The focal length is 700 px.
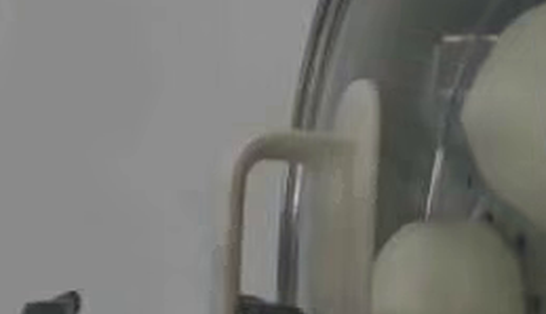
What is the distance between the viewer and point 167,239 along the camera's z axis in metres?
0.53

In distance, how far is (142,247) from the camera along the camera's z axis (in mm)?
523

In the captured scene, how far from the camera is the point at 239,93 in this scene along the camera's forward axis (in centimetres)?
53.6

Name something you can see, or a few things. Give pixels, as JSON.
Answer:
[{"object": "handle", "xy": [346, 216]}]

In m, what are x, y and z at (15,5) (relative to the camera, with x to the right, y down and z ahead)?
(-0.197, -0.117, 0.504)

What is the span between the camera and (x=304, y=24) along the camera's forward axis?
0.55m

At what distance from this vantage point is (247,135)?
0.54m

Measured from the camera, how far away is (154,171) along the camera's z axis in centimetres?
52.7

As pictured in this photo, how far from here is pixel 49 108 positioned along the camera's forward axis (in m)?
0.51

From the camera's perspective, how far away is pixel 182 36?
52.7cm

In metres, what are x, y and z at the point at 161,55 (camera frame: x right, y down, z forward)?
(-0.087, -0.077, 0.525)
